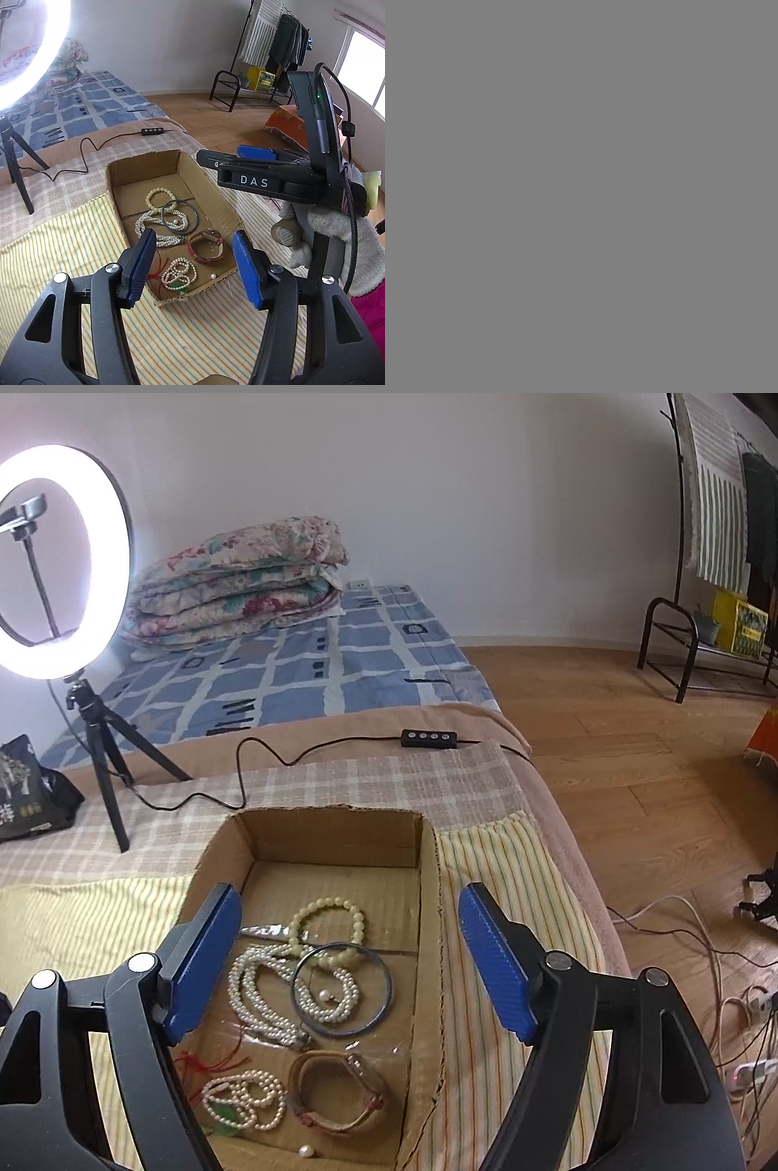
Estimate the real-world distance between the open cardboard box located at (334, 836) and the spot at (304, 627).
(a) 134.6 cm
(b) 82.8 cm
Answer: b
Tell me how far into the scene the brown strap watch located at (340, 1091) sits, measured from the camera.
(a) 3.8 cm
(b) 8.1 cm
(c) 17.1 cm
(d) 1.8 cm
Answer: c
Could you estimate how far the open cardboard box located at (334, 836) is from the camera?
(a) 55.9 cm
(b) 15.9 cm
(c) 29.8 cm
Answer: c
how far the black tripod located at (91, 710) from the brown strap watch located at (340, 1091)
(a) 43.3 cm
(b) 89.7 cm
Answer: a
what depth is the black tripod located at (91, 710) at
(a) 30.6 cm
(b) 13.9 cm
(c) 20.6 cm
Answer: a
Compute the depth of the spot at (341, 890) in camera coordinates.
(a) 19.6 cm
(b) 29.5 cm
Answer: b
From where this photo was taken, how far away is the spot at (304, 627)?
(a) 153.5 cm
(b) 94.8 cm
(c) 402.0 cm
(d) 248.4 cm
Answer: b
